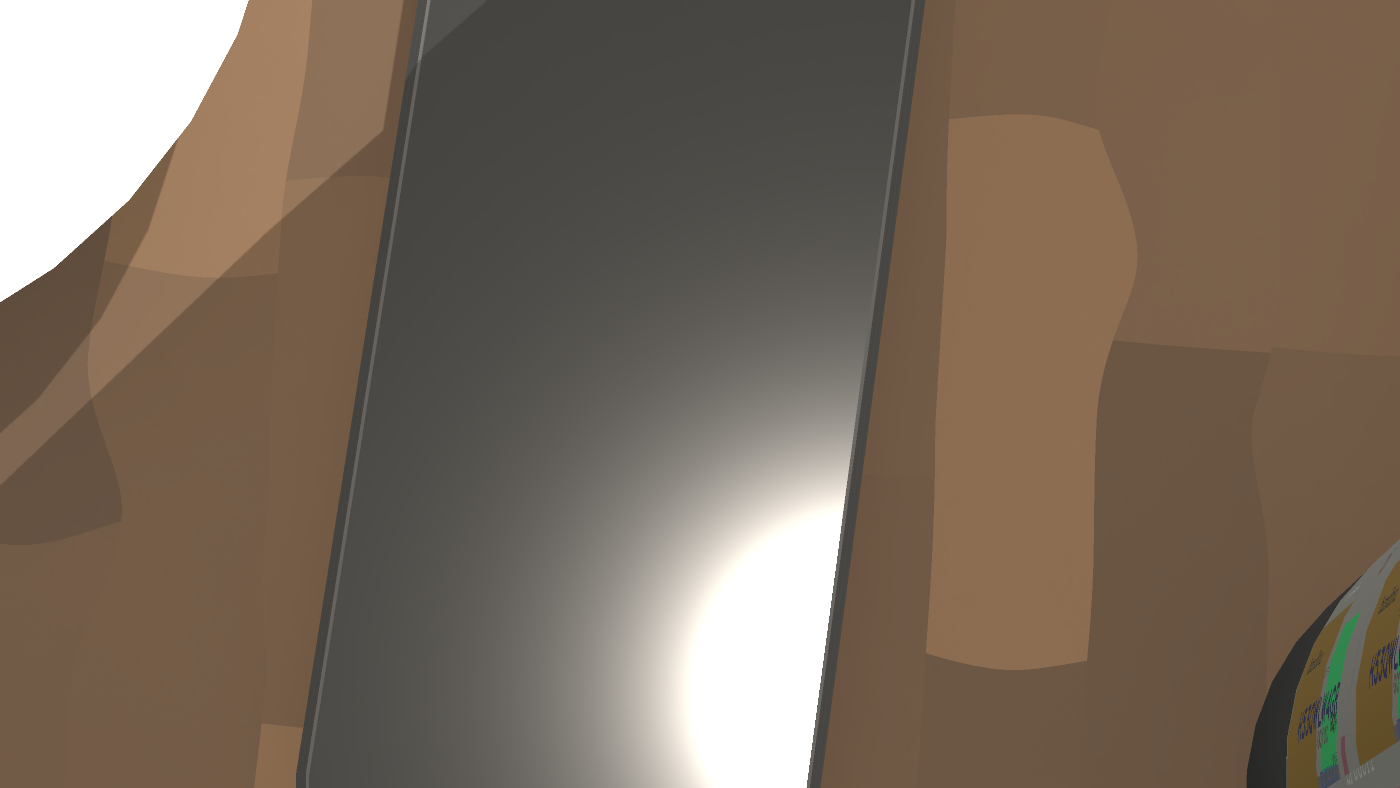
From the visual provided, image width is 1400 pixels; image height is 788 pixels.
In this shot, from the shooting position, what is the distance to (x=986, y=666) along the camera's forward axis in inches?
23.27

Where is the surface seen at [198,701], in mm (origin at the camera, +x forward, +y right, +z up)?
(589, -71, -43)

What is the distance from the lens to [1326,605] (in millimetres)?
593

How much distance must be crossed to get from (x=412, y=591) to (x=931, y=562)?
74 mm

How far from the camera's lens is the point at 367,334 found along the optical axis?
59.3 cm

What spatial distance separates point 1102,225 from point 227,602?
5.38 inches

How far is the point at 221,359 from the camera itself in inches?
23.58

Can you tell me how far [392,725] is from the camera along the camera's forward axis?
1.905 feet

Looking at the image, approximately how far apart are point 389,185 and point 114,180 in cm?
4.1

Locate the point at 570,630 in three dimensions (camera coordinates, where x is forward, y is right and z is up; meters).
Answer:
(0.583, -0.018, -0.033)

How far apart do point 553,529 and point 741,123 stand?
64mm

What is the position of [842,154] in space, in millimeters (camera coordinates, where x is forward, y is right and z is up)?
(597, 20, 34)

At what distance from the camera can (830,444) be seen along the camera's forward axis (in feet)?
1.93

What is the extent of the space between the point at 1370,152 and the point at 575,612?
0.13 m

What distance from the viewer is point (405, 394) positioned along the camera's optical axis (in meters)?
0.59

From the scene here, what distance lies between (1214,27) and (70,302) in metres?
0.17

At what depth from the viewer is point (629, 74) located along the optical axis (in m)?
0.60

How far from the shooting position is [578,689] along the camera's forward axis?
0.58 metres
